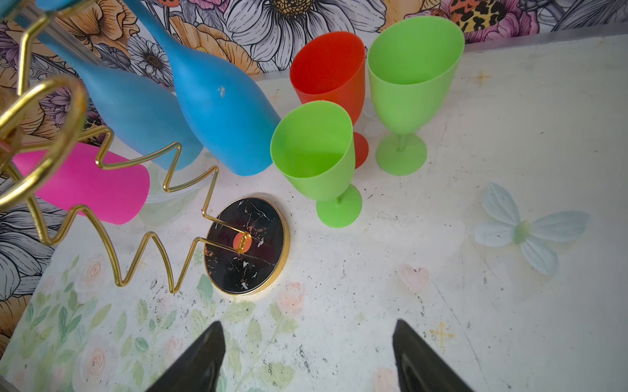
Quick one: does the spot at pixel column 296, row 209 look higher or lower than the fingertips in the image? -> In the image, the spot at pixel column 296, row 209 appears higher than the fingertips.
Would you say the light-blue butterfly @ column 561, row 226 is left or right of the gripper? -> I'd say right.
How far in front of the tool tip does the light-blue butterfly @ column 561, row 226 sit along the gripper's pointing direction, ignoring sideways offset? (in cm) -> About 16.1 centimetres, forward only.
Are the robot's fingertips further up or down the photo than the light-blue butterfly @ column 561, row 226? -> The robot's fingertips are further down in the photo.
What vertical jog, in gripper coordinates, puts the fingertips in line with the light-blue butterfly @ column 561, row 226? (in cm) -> You'd move 4.9 centimetres down.
